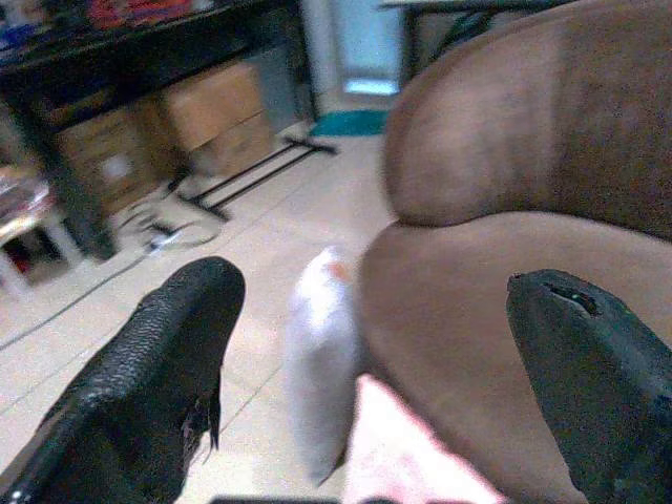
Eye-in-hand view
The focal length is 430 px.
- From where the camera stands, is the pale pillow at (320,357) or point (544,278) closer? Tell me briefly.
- Point (544,278), I think.
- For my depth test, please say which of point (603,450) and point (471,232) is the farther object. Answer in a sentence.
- Point (471,232) is farther.
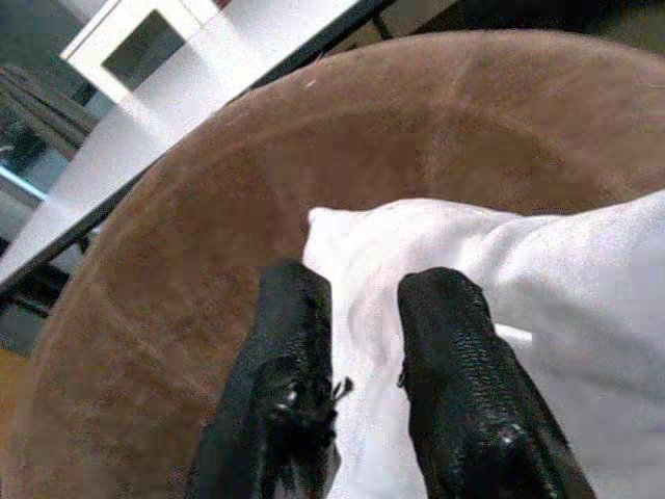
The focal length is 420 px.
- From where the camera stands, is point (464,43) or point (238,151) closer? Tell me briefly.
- Point (464,43), I think.
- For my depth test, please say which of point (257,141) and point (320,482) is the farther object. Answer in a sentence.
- Point (257,141) is farther.
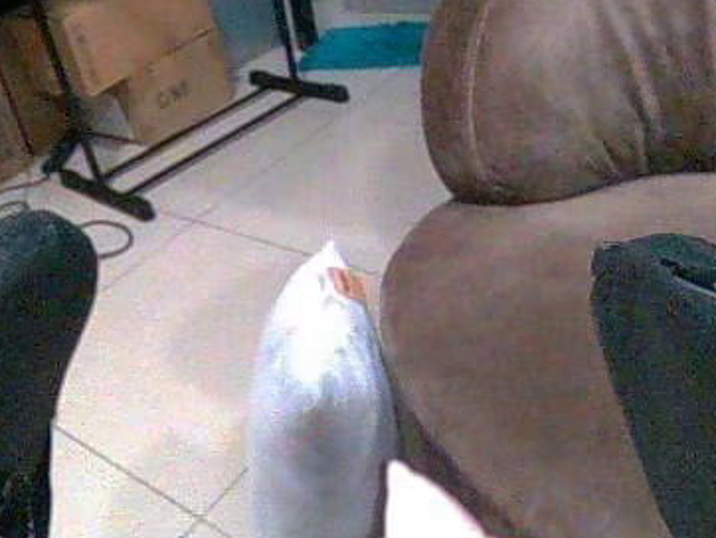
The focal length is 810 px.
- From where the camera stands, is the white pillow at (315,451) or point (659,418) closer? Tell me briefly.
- Point (659,418), I think.
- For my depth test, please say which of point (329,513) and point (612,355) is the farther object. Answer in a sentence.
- Point (329,513) is farther.
